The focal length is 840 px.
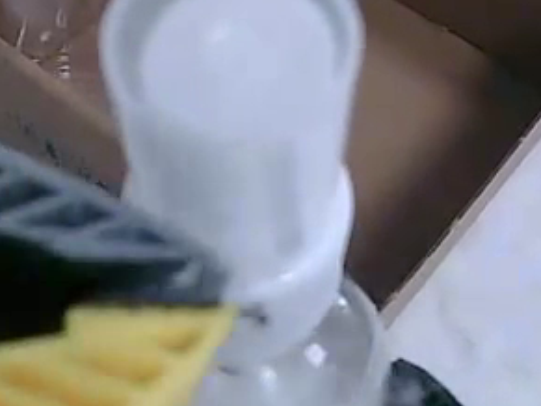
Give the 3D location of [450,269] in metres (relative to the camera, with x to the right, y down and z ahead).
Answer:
(0.060, 0.022, 0.280)

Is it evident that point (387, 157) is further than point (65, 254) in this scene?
Yes

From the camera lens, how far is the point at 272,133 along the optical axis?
0.250 feet

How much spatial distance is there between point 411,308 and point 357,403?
146 mm

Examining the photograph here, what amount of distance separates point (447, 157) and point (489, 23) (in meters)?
0.054

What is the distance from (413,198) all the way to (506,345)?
0.208 feet

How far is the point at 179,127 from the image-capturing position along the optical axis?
0.239 ft

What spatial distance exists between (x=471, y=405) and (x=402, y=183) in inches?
3.41

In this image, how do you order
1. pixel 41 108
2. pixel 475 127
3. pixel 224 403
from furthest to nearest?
pixel 475 127 > pixel 41 108 > pixel 224 403

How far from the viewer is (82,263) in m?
0.065

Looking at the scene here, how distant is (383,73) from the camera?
1.082 ft

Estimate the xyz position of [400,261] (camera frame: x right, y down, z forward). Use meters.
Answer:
(0.044, 0.020, 0.286)

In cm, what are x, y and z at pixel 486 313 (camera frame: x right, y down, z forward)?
(7.0, 3.6, 27.2)

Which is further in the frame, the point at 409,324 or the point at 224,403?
the point at 409,324

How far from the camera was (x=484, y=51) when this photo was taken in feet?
1.103

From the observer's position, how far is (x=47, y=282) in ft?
0.216

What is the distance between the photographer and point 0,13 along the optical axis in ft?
0.843

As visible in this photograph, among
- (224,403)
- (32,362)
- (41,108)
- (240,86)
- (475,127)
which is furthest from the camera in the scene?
(475,127)

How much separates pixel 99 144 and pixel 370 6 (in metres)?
0.151

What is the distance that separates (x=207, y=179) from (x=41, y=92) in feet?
0.577

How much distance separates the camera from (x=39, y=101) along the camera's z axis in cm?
24.5

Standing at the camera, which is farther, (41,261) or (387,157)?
(387,157)

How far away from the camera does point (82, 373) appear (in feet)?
0.191
